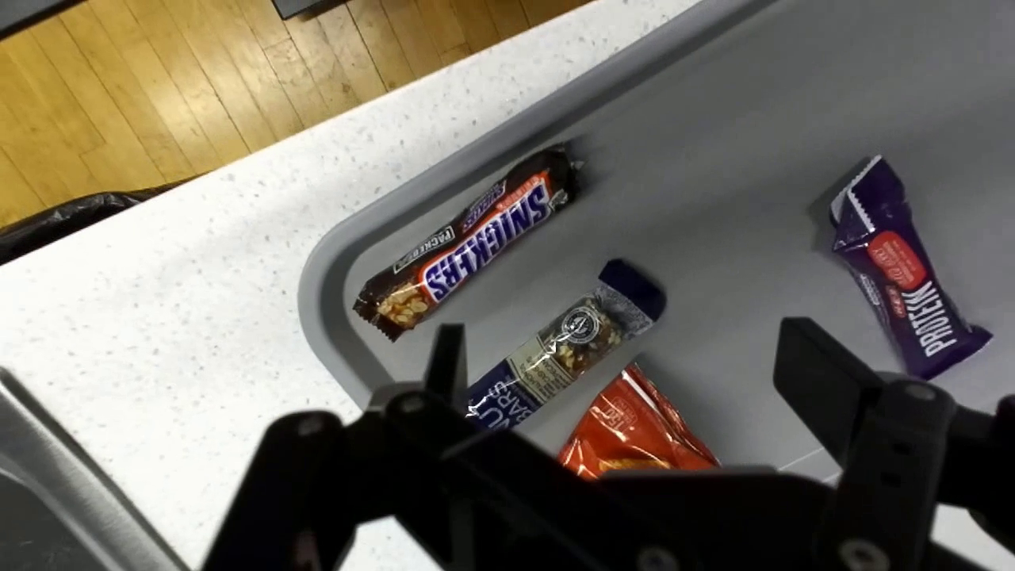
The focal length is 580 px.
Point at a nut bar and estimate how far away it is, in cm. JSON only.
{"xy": [410, 288], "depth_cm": 28.7}
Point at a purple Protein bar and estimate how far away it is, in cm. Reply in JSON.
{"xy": [879, 247], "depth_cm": 30.3}
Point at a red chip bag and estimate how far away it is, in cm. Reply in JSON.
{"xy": [632, 434], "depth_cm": 33.4}
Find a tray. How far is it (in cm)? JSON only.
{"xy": [724, 120], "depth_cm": 29.5}
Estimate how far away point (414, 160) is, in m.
0.295
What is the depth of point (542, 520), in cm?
7.7
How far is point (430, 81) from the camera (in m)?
0.281
